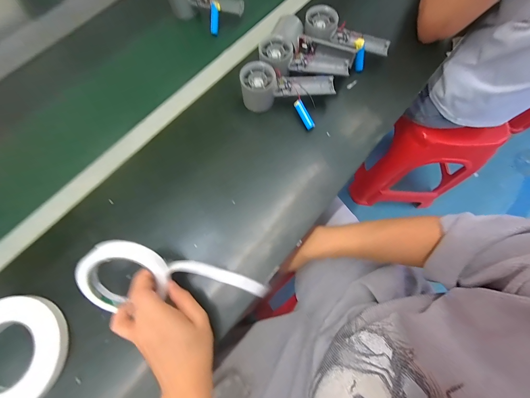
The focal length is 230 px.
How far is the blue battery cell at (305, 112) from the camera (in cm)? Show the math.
Endpoints: (296, 100), (312, 129)
True size ≈ 5.7 cm
Apparent size = √((312 - 296)² + (129 - 100)²) = 33 px
Depth = focal length × true size / apparent size = 230 × 5.7 / 33 = 39.7 cm
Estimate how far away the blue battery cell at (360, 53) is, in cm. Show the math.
Endpoints: (359, 37), (359, 72)
True size ≈ 6.3 cm
Apparent size = 72 - 37 = 35 px
Depth = focal length × true size / apparent size = 230 × 6.3 / 35 = 41.4 cm
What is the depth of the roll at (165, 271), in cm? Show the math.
Endpoints: (93, 303), (267, 285)
True size ≈ 22.6 cm
Apparent size = √((267 - 93)² + (303 - 285)²) = 175 px
Depth = focal length × true size / apparent size = 230 × 22.6 / 175 = 29.7 cm
